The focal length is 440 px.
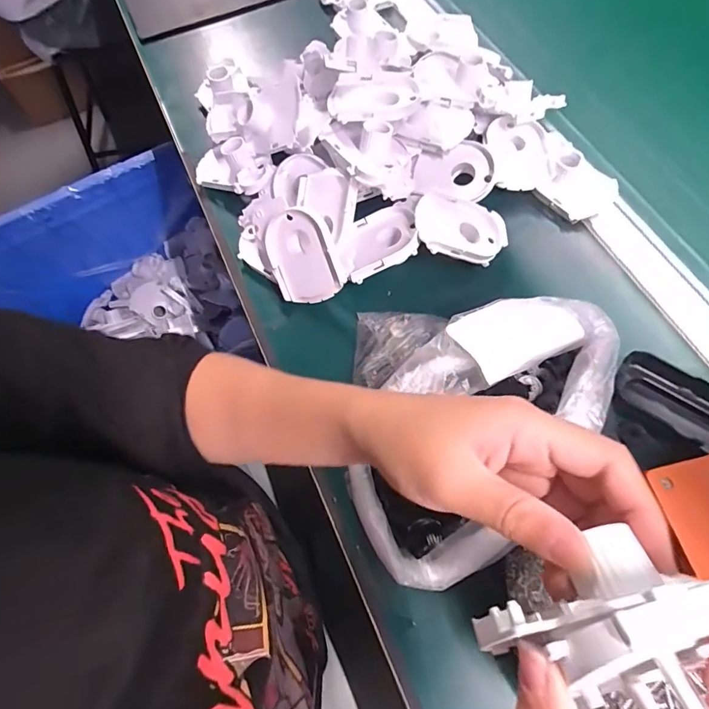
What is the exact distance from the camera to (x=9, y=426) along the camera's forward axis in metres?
0.193

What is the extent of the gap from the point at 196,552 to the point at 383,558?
0.131 meters

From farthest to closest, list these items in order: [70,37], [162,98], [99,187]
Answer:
[70,37] → [99,187] → [162,98]

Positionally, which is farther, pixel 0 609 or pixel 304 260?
pixel 304 260

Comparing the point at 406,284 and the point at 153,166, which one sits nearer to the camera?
the point at 406,284

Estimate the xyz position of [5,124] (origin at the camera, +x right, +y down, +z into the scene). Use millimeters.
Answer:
(-1224, -807, 1470)

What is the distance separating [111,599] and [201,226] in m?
0.732

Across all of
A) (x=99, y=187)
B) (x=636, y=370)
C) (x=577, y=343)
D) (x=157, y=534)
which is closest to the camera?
(x=157, y=534)

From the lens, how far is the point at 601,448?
0.580 ft

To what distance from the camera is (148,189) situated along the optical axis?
74.0 centimetres

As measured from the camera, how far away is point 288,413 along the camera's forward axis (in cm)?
26.9

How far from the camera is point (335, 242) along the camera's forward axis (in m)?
0.407

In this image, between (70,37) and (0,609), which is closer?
(0,609)

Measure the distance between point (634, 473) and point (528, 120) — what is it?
0.410 metres

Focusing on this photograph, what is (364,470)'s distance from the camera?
0.317m

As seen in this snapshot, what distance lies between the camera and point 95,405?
0.244m

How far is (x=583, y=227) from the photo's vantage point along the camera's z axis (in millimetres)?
461

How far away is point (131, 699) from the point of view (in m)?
0.187

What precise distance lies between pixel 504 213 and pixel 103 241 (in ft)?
2.167

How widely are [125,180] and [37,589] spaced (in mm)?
701

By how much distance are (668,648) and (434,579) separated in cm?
18.2

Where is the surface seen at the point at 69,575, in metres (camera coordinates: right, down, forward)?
(-0.120, 0.092, 0.187)

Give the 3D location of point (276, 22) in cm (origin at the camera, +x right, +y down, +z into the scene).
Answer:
(-10.7, -45.6, 58.2)
